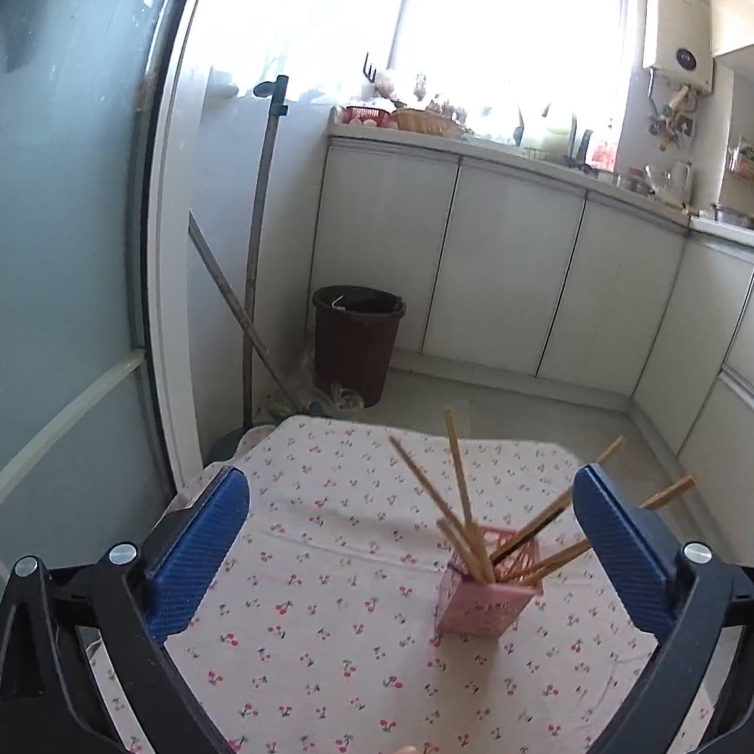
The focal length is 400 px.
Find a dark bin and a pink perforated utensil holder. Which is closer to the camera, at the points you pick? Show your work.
Dark bin: at (356, 320), depth ≈ 99.8 cm
Pink perforated utensil holder: at (472, 607), depth ≈ 30.5 cm
Depths: 30.5 < 99.8
Closer: pink perforated utensil holder
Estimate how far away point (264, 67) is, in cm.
58.1
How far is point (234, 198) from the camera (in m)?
0.658
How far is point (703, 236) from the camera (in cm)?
99.5
